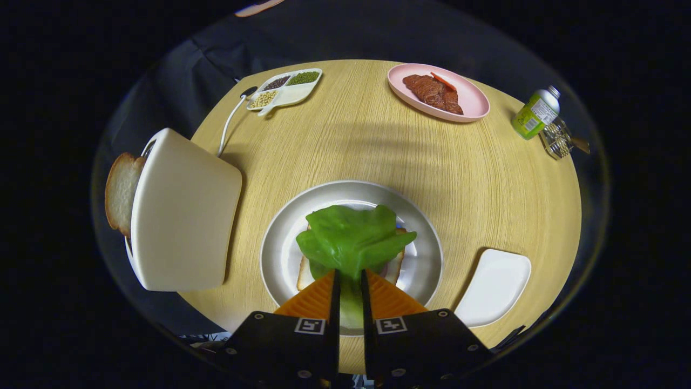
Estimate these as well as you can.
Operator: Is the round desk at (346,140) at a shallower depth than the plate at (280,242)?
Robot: No
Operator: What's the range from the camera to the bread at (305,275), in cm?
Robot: Roughly 17.6 cm
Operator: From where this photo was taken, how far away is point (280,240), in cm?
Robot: Roughly 20.2 cm
